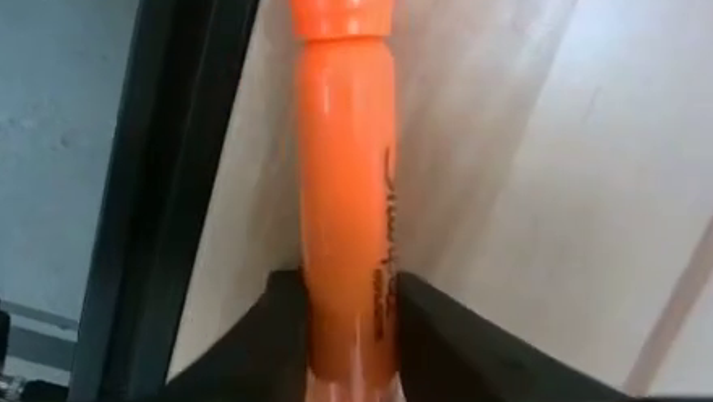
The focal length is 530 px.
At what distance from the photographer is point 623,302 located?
10.5 cm

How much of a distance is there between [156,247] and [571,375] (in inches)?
2.58

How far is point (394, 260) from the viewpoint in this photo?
0.089 meters

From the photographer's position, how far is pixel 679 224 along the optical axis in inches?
4.00

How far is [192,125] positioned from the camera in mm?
83

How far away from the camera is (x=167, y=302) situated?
9.1cm

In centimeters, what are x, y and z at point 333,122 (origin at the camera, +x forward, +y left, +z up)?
(7.8, 0.4, 1.2)

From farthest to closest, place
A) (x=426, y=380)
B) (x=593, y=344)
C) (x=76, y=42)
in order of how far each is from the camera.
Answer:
1. (x=76, y=42)
2. (x=593, y=344)
3. (x=426, y=380)

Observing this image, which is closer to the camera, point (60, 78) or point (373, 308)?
point (373, 308)

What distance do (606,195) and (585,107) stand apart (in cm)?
1.7

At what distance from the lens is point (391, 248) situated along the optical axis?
0.087m

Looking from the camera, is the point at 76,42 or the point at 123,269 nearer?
the point at 123,269

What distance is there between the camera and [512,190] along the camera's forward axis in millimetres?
94

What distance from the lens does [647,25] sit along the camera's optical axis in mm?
89

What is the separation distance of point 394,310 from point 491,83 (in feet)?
0.135

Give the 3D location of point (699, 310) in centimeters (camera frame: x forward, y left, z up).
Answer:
(10.8, -6.5, -2.1)

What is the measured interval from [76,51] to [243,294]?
738mm

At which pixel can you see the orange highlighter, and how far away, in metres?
[349, 229], 0.082 metres
